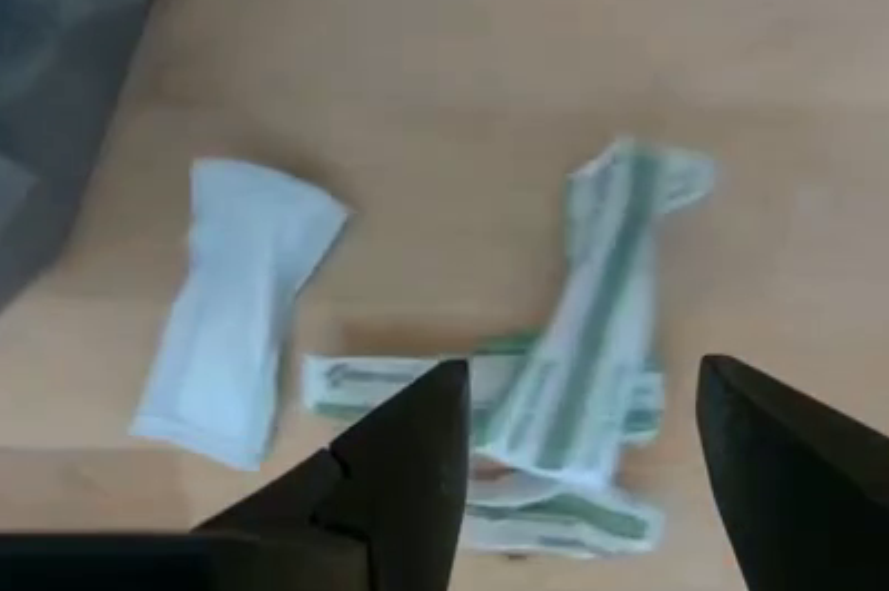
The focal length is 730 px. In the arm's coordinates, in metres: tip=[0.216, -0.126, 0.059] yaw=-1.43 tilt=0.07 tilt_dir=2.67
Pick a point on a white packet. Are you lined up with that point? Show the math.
White packet: at (234, 309)
Where the gripper would land: (567, 230)
Offset right in the image ~ -0.080 m
Offset up in the image ~ -0.021 m
Image right, in the arm's axes = (cos(yaw), sin(yaw)) = (cos(-1.43), sin(-1.43)) = (0.140, -0.990)
Image up, in the arm's axes = (-sin(yaw), cos(yaw)) = (0.990, 0.140)
Move = offset right * image right + offset up * image up = -0.080 * (0.140, -0.990) + (-0.021) * (0.990, 0.140) = (-0.032, 0.076) m
Target = tip + move = (0.216, -0.126) + (-0.032, 0.076) = (0.184, -0.050) m
Length of the move = sqrt((-0.032)**2 + 0.076**2) = 0.082 m
Lined up (within 0.02 m)? 0.082 >= 0.02, so no
